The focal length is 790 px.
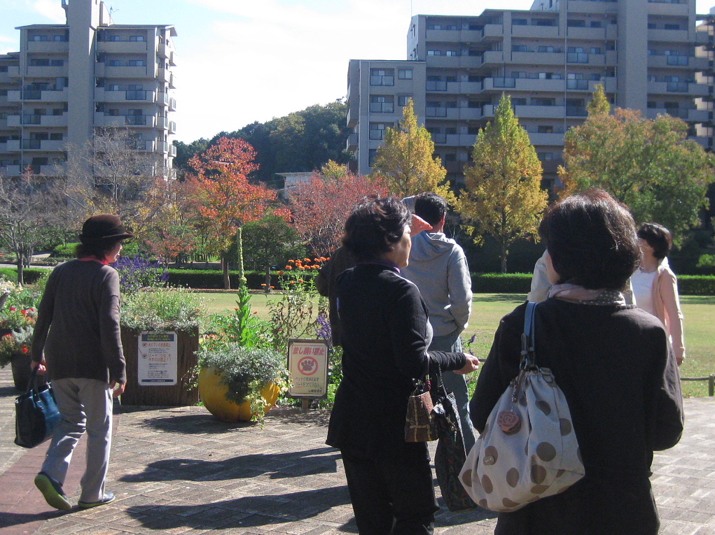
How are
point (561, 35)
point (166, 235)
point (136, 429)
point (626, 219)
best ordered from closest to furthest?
point (626, 219) → point (136, 429) → point (166, 235) → point (561, 35)

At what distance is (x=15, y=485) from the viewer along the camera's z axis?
5.48 meters

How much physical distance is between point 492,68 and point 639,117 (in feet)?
47.6

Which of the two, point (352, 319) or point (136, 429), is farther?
point (136, 429)

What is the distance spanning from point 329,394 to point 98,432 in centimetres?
343

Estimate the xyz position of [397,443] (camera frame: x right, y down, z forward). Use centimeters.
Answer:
(16, 68, 305)

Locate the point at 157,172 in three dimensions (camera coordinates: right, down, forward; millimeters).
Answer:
(-12337, -5918, 50131)

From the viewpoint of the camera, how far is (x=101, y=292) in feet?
15.7

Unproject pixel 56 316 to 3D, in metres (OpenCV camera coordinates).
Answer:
(-1.78, 0.29, 4.87)

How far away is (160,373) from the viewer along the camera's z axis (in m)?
8.12

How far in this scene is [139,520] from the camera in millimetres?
4711

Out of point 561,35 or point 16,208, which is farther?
point 561,35

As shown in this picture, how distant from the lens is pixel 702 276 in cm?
4465

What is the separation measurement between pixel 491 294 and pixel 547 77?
30.0 meters

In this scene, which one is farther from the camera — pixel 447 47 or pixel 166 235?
pixel 447 47

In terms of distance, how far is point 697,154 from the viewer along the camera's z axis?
4497 cm

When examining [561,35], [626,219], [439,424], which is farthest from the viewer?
[561,35]

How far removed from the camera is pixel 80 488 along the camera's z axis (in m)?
5.42

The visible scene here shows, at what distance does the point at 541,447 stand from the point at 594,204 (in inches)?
26.5

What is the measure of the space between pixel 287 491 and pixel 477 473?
343cm

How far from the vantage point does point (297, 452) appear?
6326 millimetres

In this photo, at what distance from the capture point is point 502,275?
139ft

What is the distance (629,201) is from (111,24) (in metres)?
47.9
